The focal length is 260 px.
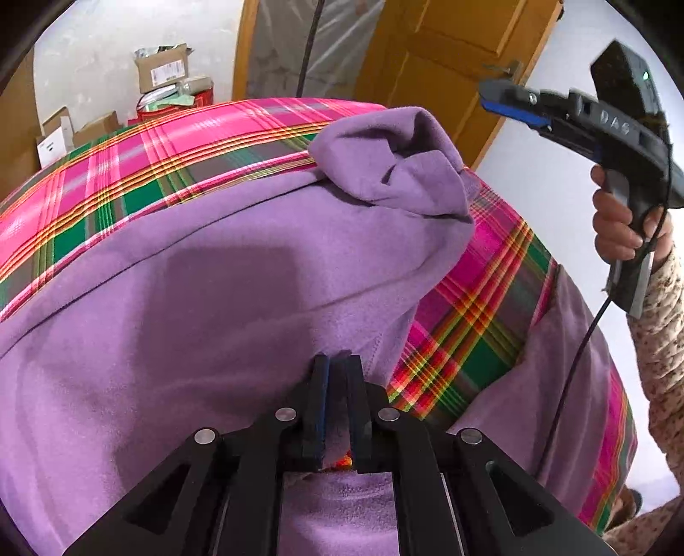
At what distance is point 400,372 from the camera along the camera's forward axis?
5.45 inches

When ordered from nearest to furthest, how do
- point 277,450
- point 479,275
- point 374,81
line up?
point 277,450, point 479,275, point 374,81

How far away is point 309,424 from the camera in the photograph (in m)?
0.08

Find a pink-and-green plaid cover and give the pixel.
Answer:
(128, 170)

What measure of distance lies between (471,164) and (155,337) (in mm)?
1096

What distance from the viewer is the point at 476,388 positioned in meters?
0.14

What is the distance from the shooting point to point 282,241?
164 millimetres

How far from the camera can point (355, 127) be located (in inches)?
6.66

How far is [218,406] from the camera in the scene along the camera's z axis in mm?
107

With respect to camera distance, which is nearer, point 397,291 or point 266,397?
point 266,397

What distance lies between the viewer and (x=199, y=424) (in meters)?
0.10

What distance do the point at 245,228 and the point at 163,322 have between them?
8.0cm

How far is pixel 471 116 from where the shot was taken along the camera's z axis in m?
0.76

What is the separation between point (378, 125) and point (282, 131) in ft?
0.46

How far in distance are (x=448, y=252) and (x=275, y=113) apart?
11.27 inches

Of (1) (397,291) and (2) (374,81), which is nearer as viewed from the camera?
(1) (397,291)

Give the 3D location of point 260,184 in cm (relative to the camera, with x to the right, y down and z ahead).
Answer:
(-5.9, -8.0, 17.5)

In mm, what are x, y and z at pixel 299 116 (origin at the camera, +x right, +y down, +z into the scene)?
(-55, -237, 292)
